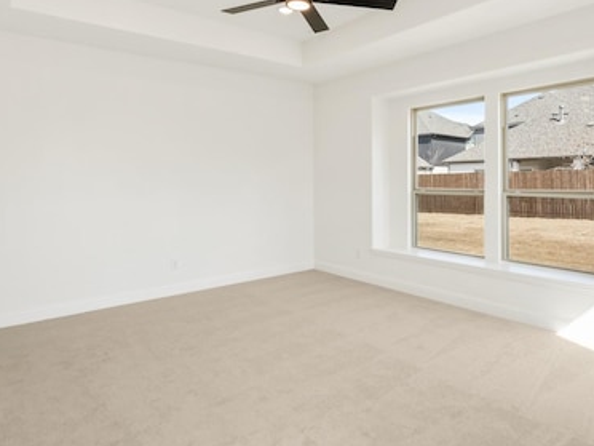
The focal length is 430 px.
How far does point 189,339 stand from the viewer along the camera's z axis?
3696mm

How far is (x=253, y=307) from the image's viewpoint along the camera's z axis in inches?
178

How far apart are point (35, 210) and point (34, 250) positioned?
0.37 metres

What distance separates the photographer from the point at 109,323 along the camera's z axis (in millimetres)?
4149

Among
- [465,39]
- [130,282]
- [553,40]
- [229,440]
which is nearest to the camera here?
[229,440]

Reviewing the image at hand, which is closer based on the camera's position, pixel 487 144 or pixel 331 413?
pixel 331 413

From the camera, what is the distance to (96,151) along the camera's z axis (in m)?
4.49

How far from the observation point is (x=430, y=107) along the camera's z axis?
4.95 meters

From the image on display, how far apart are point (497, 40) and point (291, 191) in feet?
10.5

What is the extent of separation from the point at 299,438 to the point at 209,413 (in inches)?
22.4

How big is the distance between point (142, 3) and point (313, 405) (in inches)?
145

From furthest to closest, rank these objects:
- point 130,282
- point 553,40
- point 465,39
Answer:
point 130,282
point 465,39
point 553,40

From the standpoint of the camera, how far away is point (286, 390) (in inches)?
111

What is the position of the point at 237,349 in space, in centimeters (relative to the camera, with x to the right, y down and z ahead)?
(-44, 94, 348)

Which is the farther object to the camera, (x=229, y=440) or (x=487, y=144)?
(x=487, y=144)

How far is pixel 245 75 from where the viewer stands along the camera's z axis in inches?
212

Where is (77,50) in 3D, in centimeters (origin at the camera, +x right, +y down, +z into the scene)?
(-216, -172, 429)

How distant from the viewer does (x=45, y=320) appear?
431 cm

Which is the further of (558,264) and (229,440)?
(558,264)

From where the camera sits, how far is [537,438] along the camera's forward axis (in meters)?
2.21

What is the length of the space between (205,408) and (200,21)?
3.54m

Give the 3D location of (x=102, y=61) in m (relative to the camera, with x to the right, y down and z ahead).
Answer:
(-1.97, -1.66, 4.43)

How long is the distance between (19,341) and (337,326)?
2579mm
